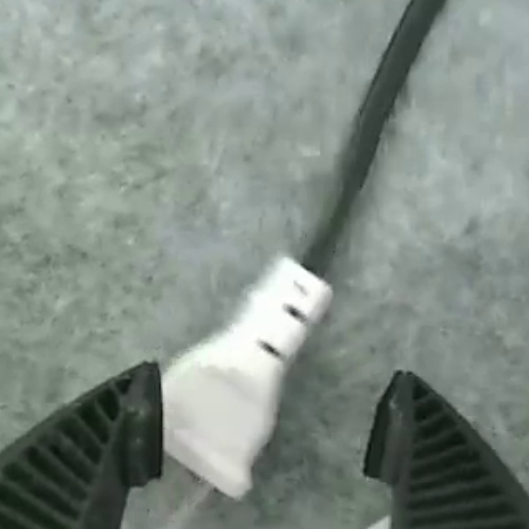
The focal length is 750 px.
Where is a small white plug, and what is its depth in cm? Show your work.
Pixel: (224, 385)
Edges: (190, 468), (280, 258)
Span in the image = sqrt((280 - 190)**2 + (468 - 258)**2) = 228 px
Real span ~ 3.9 cm
Distance from the camera = focal length * real span / span in the image = 750 * 3.9 / 228 = 12.8 cm
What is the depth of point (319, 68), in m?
0.13
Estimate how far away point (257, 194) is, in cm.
13.4
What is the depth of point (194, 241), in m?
0.13
